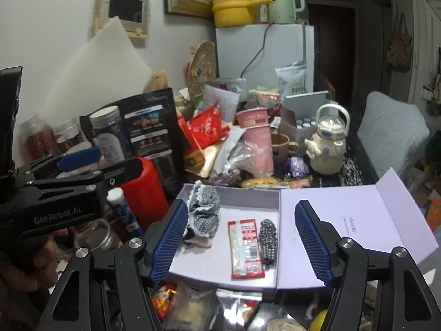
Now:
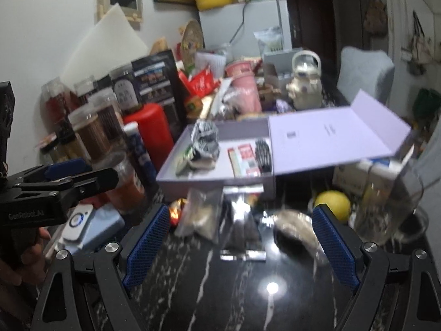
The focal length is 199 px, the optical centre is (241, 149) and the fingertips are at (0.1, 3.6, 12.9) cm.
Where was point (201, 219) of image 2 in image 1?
[190, 315]
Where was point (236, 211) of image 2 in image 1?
[229, 320]
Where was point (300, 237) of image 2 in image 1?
out of view
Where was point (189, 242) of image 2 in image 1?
out of view
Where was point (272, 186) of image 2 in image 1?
[272, 293]
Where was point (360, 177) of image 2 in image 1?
[372, 293]
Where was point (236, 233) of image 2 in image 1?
out of view
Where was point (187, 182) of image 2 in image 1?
[176, 275]
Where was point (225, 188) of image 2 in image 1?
[219, 290]
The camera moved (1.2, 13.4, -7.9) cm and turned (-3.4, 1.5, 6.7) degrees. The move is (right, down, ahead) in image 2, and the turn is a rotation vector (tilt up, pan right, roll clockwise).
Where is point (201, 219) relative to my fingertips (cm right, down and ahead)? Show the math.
Match in image 1: (190, 315)
Lens distortion: too large to triangulate
Estimated depth ≈ 29.9 cm
Right of the camera ≈ -6.5 cm
Down from the camera ≈ 11.2 cm
Offset = (right, down, depth) − fingertips = (-6.5, 11.2, 29.9) − (0.1, 3.6, 12.9) = (-6.6, 7.6, 17.0) cm
Is that point where the fingertips would close? no
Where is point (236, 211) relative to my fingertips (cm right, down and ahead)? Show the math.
Match in image 1: (229, 320)
Lens distortion: too large to triangulate
Estimated depth ≈ 28.1 cm
Right of the camera ≈ -0.7 cm
Down from the camera ≈ 9.1 cm
Offset = (right, down, depth) − fingertips = (-0.7, 9.1, 28.1) − (0.1, 3.6, 12.9) = (-0.8, 5.5, 15.2) cm
Is that point where the fingertips would close? no
